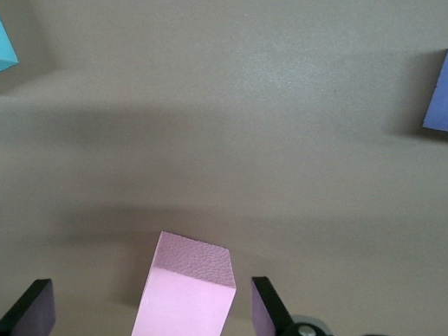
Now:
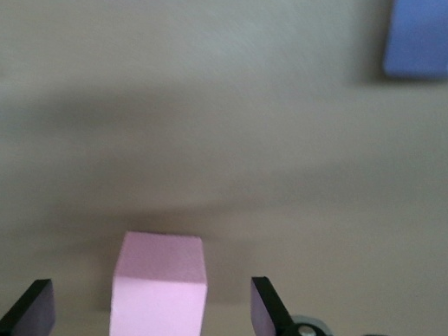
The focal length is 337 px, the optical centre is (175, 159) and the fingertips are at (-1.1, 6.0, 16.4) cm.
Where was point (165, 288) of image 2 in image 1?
[197, 285]
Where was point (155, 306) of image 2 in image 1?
[184, 302]
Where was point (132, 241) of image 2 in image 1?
[166, 239]
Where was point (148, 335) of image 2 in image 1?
[172, 328]
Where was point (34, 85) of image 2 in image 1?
[106, 81]
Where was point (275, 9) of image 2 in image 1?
[334, 54]
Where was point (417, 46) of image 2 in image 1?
out of view
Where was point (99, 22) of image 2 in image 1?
[176, 38]
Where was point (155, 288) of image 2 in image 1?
[187, 284]
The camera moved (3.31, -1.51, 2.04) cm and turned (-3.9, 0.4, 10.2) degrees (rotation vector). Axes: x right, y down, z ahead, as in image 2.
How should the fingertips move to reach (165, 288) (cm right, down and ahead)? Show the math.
Same point in image 1: (197, 285)
Lens distortion: small
Corrected for the turn = (197, 285) rotated by (3.9, -0.4, -10.2) degrees = (214, 254)
Shift in x = 214 − 165 = 49 px
Pixels from centre = 214 − 175 = 39 px
Depth = (focal length × move right − pixels from centre × move ahead) / shift = (337 × 3.31 − 39 × 2.04) / 49 = (1115.47 − 79.56) / 49 = 1035.91 / 49 = 21.1 cm
Right of the camera = (x − centre x) × depth / focal length = (165 − 175) × 21.1 / 337 = -0.6 cm
Down from the camera = (y − centre y) × depth / focal length = (288 − 159) × 21.1 / 337 = 8.1 cm
Offset = (right, down, depth) − fingertips = (-0.6, 8.1, 21.1) − (-1.1, 6.0, 16.4) = (0.5, 2.1, 4.7) cm
Between the fingers? no
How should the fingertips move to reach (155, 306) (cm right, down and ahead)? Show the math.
Same point in image 1: (184, 302)
Lens distortion: small
Corrected for the turn = (184, 302) rotated by (3.9, -0.4, -10.2) degrees = (204, 272)
Shift in x = 204 − 155 = 49 px
Pixels from centre = 204 − 175 = 29 px
Depth = (focal length × move right − pixels from centre × move ahead) / shift = (337 × 3.31 − 29 × 2.04) / 49 = (1115.47 − 59.16) / 49 = 1056.31 / 49 = 21.6 cm
Right of the camera = (x − centre x) × depth / focal length = (155 − 175) × 21.6 / 337 = -1.3 cm
Down from the camera = (y − centre y) × depth / focal length = (306 − 159) × 21.6 / 337 = 9.4 cm
Offset = (right, down, depth) − fingertips = (-1.3, 9.4, 21.6) − (-1.1, 6.0, 16.4) = (-0.2, 3.4, 5.2) cm
Between the fingers? no
